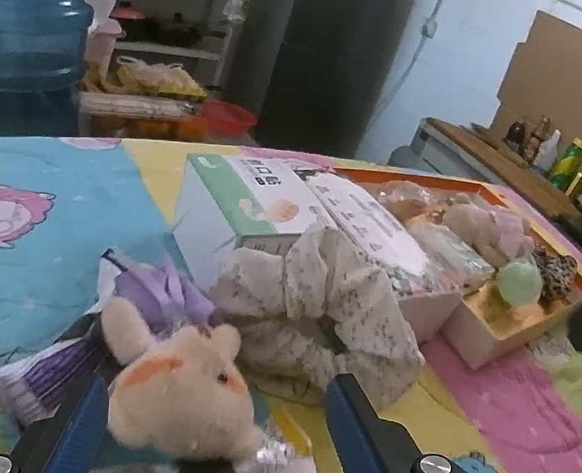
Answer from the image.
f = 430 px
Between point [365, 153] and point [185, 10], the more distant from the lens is point [365, 153].
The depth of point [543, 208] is 109 cm.
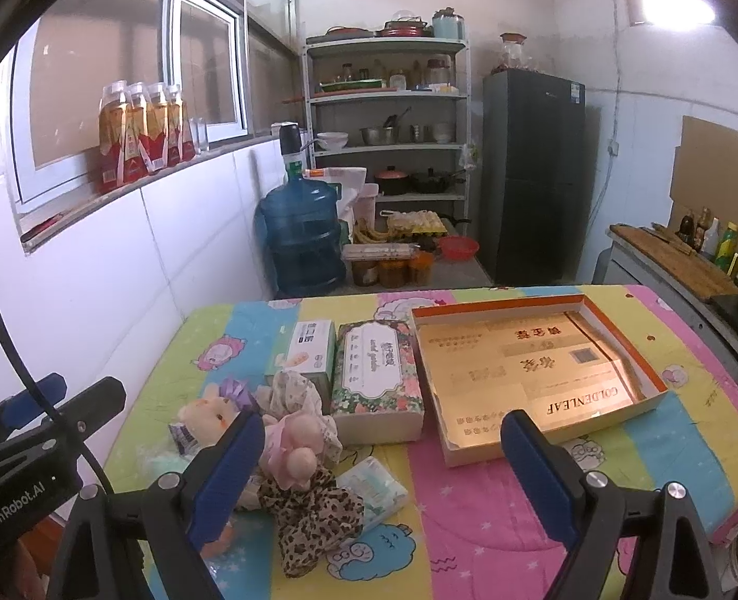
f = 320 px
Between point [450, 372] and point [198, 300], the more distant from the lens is point [198, 300].
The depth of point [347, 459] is 29 cm.
